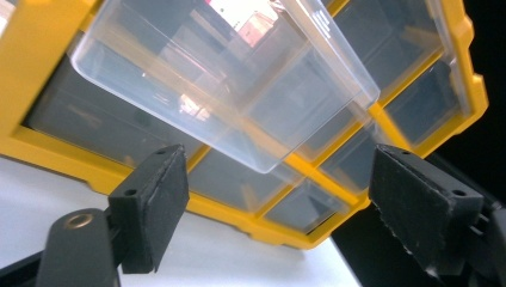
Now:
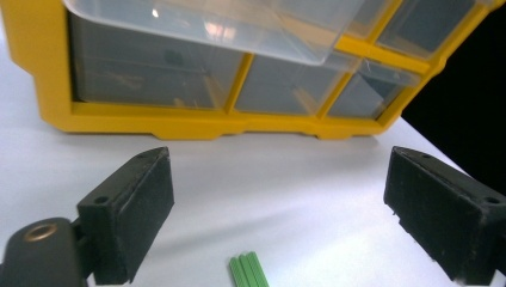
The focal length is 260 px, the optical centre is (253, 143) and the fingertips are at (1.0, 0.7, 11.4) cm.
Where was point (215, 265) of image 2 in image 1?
out of view
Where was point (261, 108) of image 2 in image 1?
[206, 191]
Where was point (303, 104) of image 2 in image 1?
[246, 200]
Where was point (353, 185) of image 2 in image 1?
out of view
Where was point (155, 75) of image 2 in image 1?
[117, 127]
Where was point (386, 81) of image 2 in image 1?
[320, 203]
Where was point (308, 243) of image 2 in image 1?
out of view
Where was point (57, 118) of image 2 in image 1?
out of view
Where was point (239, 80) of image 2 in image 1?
[194, 160]
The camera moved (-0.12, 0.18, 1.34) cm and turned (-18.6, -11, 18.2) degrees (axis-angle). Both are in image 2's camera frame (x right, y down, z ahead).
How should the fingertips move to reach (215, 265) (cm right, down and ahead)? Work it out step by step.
Same point in image 1: out of view, so can't triangulate
Depth ~ 16.3 cm
Right of the camera = (x - centre x) * depth / focal length = (215 - 253) * 16.3 / 260 = -2.4 cm
Down from the camera = (y - centre y) * depth / focal length = (265 - 143) * 16.3 / 260 = 7.6 cm
Offset = (right, down, depth) - fingertips = (-2.4, 7.6, 16.3) - (1.0, 0.7, 11.4) = (-3.4, 6.9, 4.9) cm
Between the fingers? no
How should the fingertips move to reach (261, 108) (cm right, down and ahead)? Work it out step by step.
Same point in image 1: (206, 191)
Lens distortion: small
Corrected for the turn = (206, 191) rotated by (18.6, 11, -18.2) degrees = (260, 111)
Shift in y = 111 - 108 = 3 px, too small to triangulate
Depth ~ 26.6 cm
Right of the camera = (x - centre x) * depth / focal length = (261 - 253) * 26.6 / 260 = 0.8 cm
Down from the camera = (y - centre y) * depth / focal length = (108 - 143) * 26.6 / 260 = -3.6 cm
Offset = (right, down, depth) - fingertips = (0.8, -3.6, 26.6) - (1.0, 0.7, 11.4) = (-0.2, -4.3, 15.2) cm
Between the fingers? no
